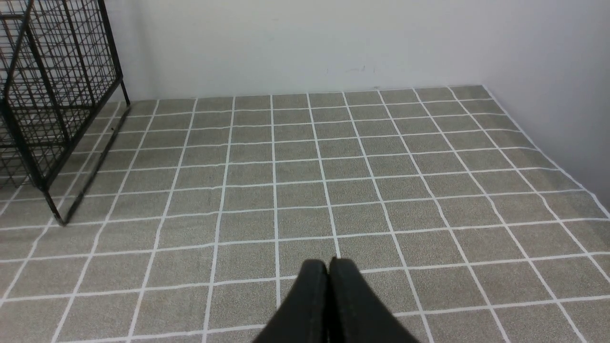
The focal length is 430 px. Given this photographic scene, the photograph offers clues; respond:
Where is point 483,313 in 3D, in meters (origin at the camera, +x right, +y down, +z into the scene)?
(0.128, 0.098, 0.311)

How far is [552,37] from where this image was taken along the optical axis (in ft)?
1.835

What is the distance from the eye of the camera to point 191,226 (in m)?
0.378

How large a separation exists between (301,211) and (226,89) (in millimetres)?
251

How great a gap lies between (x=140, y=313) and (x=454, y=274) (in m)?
0.236

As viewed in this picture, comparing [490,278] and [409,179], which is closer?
[490,278]

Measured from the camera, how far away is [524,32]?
55.4 centimetres

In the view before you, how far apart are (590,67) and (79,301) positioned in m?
0.655

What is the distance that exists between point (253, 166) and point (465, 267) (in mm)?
224

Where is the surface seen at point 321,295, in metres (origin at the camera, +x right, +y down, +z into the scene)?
(0.004, 0.028, 0.100)

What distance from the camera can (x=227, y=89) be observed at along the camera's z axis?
571 millimetres

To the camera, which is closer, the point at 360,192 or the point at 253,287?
the point at 253,287

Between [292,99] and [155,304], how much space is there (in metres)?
0.329

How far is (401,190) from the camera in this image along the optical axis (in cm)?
41.8

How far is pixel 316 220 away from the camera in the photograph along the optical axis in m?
0.384

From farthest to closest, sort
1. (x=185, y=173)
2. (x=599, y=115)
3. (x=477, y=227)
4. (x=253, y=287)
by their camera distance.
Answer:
(x=599, y=115) > (x=185, y=173) > (x=477, y=227) > (x=253, y=287)

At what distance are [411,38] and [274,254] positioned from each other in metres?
0.348

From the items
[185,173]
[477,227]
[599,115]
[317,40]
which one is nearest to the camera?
[477,227]

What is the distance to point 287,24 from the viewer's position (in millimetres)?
525

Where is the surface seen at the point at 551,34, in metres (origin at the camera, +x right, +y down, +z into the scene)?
(0.316, -0.183, 0.557)

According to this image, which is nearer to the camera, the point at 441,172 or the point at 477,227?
the point at 477,227

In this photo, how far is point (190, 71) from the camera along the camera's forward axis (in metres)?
0.552

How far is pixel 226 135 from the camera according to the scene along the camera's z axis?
49.5 centimetres
